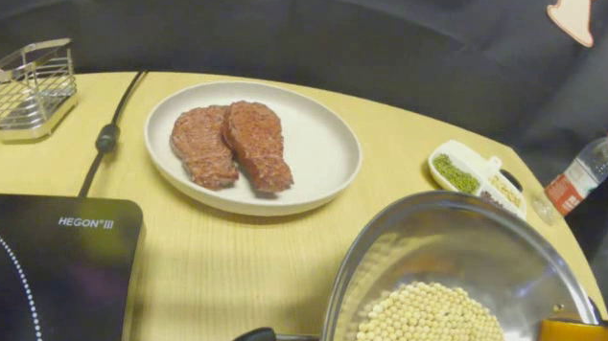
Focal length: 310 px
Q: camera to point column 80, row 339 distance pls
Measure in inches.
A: around 3.6 inches
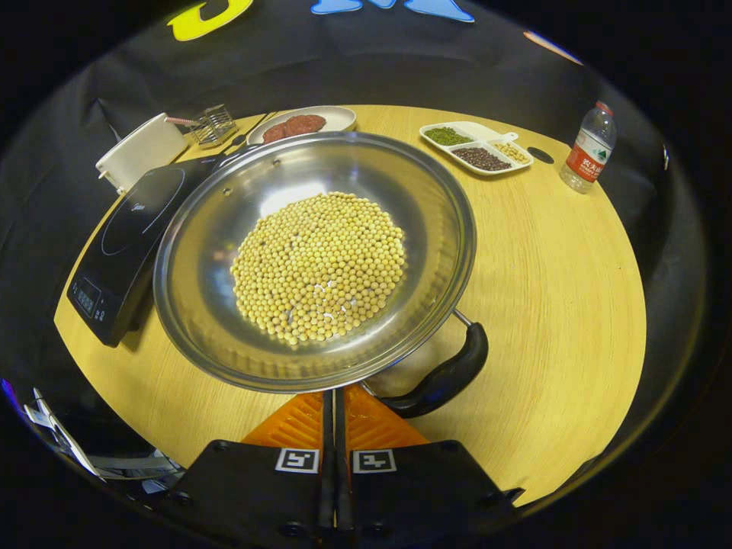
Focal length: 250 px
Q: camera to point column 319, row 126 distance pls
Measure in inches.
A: around 15.0 inches
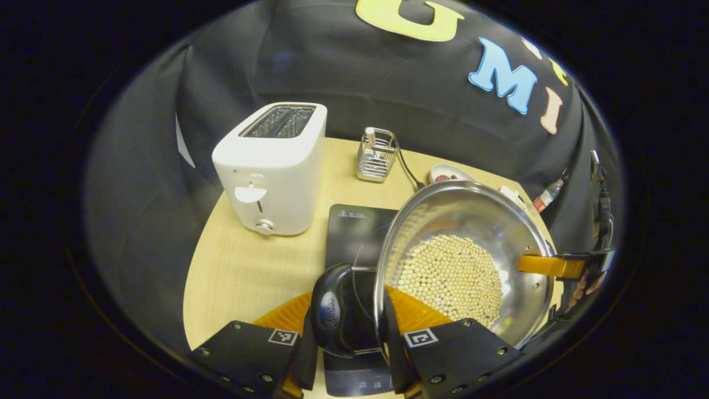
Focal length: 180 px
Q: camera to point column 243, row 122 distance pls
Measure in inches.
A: around 8.4 inches
